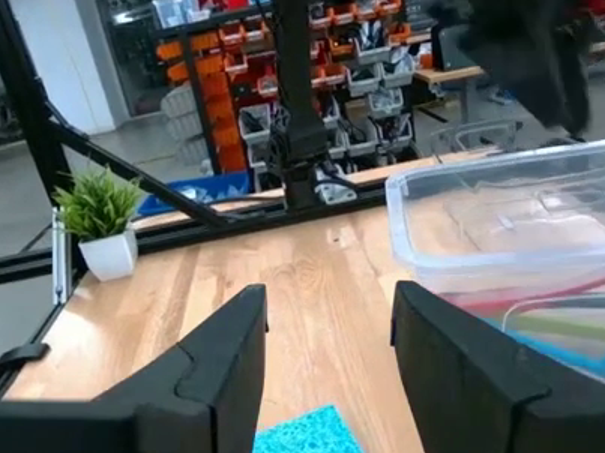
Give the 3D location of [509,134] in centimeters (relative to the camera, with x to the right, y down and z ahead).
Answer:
(144.0, -64.6, 343.2)

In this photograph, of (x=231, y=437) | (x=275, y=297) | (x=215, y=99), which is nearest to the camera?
(x=231, y=437)

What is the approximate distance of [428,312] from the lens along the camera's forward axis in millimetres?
90

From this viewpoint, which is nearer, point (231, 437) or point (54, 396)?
point (231, 437)

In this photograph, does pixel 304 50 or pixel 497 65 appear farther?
pixel 304 50

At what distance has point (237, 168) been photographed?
2.758 meters

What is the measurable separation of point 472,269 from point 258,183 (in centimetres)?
230.2

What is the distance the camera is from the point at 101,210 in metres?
0.662

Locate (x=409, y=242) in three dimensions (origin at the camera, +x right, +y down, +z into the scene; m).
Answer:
(0.071, 0.010, 0.332)

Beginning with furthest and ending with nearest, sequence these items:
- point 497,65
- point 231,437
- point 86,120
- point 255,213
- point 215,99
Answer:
point 86,120, point 215,99, point 255,213, point 497,65, point 231,437

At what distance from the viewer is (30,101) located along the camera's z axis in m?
0.656

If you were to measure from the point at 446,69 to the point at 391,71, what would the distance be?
0.858ft

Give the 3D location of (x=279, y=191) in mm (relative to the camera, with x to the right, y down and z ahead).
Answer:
(-43, -66, 903)

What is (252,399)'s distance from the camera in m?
0.085

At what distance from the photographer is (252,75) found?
251.8 centimetres

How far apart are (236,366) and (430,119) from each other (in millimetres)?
3919

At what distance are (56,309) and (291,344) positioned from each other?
1.183 ft

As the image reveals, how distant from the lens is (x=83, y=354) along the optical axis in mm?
539

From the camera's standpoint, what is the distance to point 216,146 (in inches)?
107.52

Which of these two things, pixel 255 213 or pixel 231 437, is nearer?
pixel 231 437

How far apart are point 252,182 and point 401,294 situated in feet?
8.175

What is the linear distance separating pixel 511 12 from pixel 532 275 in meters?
0.153

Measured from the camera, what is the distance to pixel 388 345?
1.530ft
